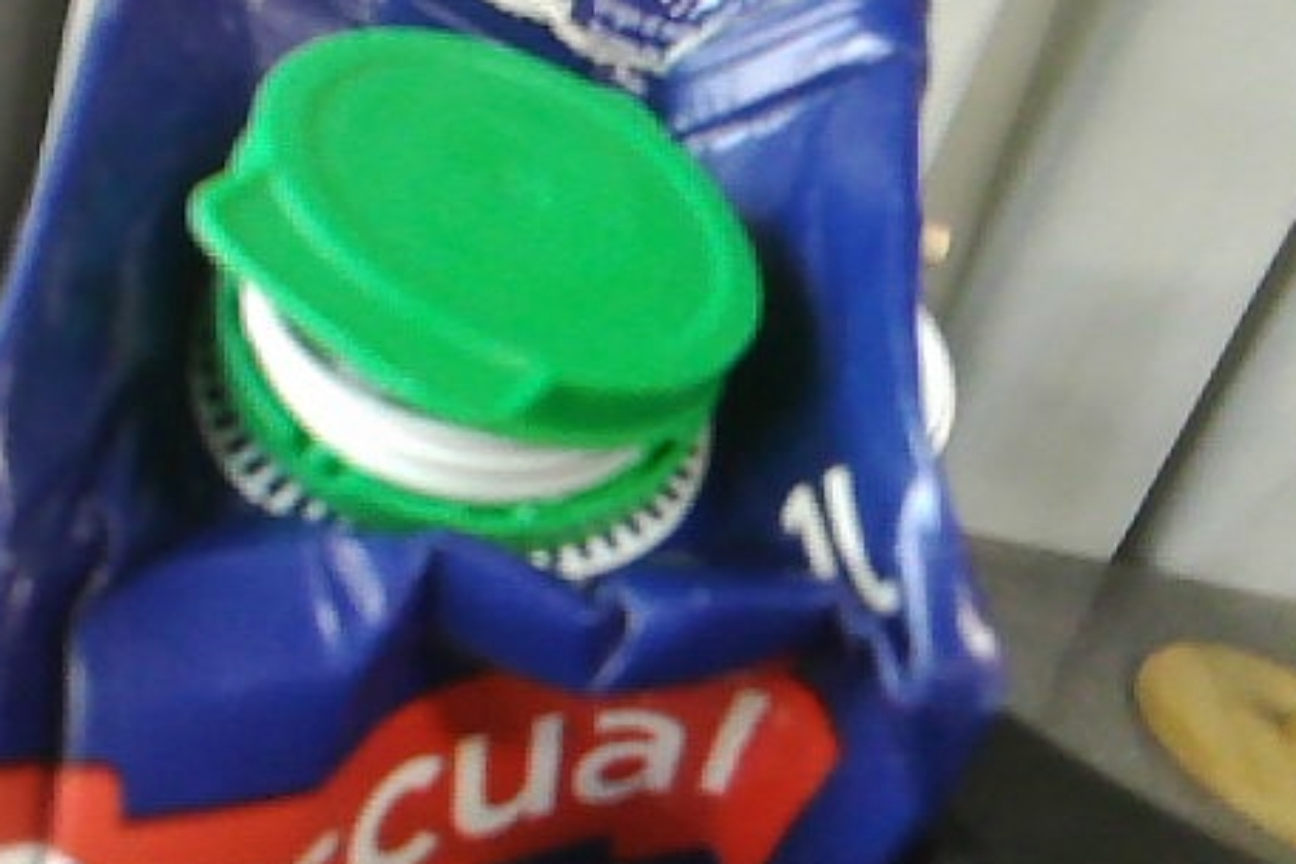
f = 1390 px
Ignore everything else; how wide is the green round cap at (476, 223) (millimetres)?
I'd estimate 28 mm.
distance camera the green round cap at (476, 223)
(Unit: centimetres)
Depth: 7.3 cm.
